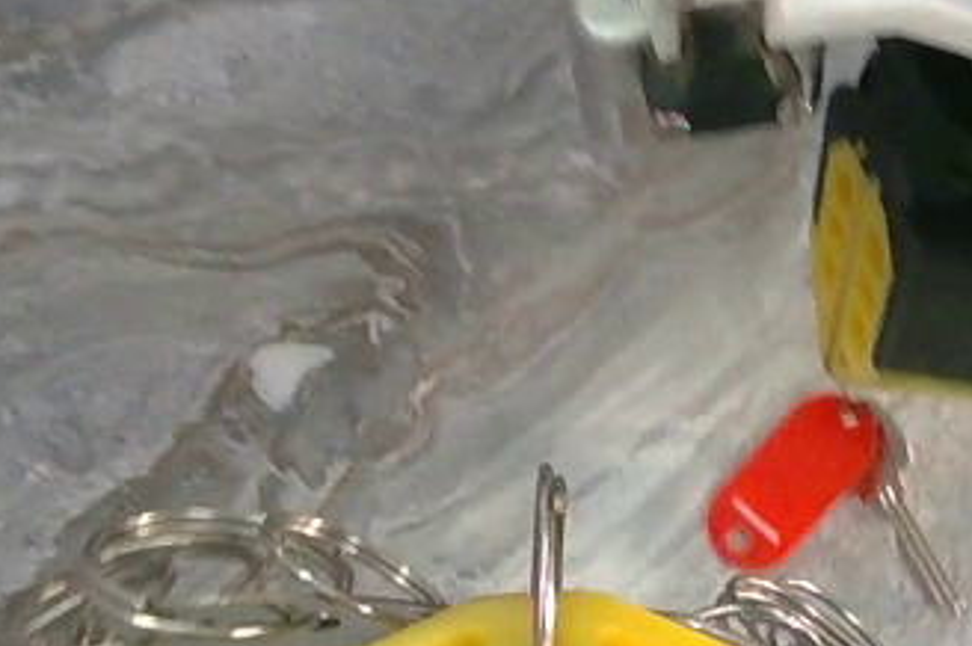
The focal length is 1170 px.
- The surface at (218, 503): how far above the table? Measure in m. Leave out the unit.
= 0.000
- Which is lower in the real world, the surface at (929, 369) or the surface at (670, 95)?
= surface at (929, 369)
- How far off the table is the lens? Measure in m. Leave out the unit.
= 0.274
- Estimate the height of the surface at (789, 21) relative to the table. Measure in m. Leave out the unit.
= 0.149
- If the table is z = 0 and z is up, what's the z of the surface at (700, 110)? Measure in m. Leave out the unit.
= 0.136
